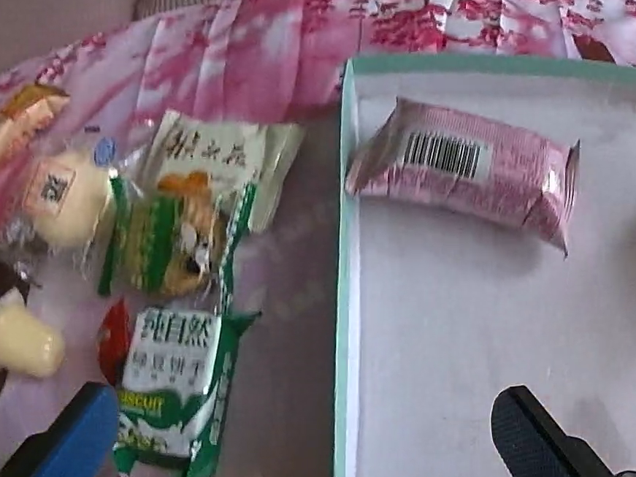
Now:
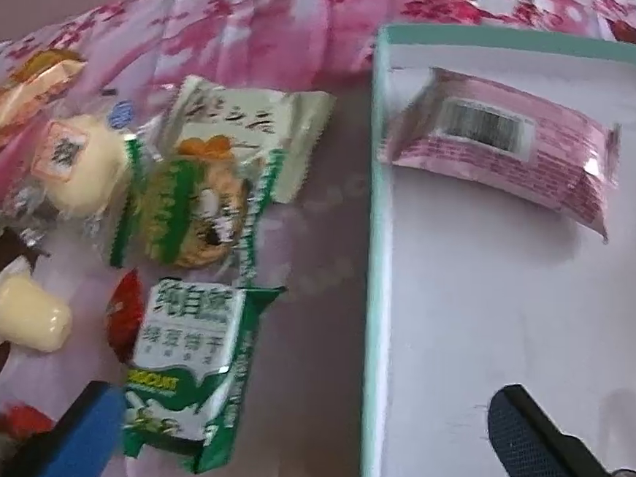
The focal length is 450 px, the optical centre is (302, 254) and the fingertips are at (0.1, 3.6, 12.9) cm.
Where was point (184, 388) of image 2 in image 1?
[170, 408]
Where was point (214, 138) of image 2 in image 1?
[192, 173]
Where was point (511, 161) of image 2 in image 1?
[470, 186]
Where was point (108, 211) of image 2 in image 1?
[94, 245]
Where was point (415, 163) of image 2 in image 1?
[379, 191]
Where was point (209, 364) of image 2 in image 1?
[193, 385]
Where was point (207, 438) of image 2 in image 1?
[192, 454]
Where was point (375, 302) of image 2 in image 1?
[345, 323]
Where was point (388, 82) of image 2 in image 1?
[355, 112]
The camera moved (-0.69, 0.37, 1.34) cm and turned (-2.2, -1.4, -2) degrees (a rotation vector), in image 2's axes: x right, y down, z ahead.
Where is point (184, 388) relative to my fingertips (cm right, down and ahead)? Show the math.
Match in image 1: (170, 408)
Lens distortion: too large to triangulate
Estimated depth ≈ 15.6 cm
Right of the camera ≈ -4.3 cm
Down from the camera ≈ 4.9 cm
Offset = (right, down, depth) - fingertips = (-4.3, 4.9, 15.6) - (0.1, 3.6, 12.9) = (-4.4, 1.3, 2.7) cm
Between the fingers? no
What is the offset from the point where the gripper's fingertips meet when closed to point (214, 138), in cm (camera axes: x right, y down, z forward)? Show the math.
Match in image 1: (192, 173)
Lens distortion: too large to triangulate
Estimated depth ≈ 21.1 cm
Right of the camera ≈ -4.3 cm
Down from the camera ≈ -5.7 cm
Offset = (right, down, depth) - fingertips = (-4.3, -5.7, 21.1) - (0.1, 3.6, 12.9) = (-4.4, -9.3, 8.2) cm
Between the fingers? no
